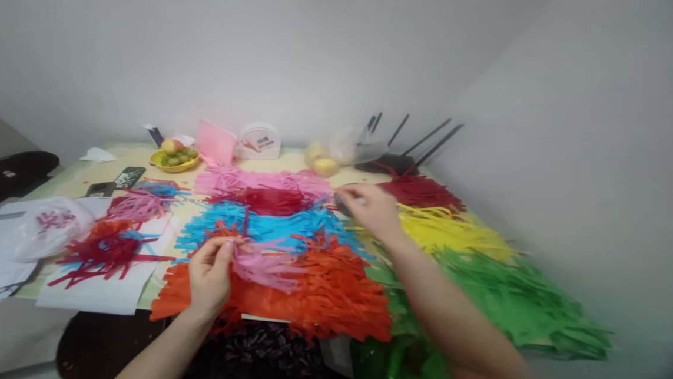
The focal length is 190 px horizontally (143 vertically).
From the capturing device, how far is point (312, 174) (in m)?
0.739

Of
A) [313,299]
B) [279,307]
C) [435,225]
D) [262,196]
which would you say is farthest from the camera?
[435,225]

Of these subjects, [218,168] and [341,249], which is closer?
[341,249]

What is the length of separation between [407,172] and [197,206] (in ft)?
2.535

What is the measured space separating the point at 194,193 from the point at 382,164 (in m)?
0.683

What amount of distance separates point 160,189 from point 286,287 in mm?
526

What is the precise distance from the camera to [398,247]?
33.2 cm

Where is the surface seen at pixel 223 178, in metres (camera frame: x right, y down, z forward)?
(-0.359, -0.053, 0.554)

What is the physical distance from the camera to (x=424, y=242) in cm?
58.2

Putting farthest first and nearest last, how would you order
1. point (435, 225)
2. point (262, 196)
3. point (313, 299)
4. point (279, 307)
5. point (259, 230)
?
point (435, 225)
point (262, 196)
point (259, 230)
point (313, 299)
point (279, 307)

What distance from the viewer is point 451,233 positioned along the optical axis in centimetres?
64.9

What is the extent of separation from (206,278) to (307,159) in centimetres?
65.0

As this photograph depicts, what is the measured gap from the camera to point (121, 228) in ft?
0.998

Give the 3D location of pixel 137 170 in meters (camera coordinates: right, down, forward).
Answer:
(-0.718, -0.105, 0.490)

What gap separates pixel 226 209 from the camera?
0.449m

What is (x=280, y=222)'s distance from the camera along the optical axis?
0.501 meters

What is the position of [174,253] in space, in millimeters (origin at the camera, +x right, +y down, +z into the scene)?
(-364, 207, 336)

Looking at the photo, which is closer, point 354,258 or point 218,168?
point 354,258

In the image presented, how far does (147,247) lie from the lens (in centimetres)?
32.2

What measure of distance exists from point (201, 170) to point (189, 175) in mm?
54

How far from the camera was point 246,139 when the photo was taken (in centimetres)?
65.1

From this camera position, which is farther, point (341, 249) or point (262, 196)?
point (262, 196)

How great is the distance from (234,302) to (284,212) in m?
0.302
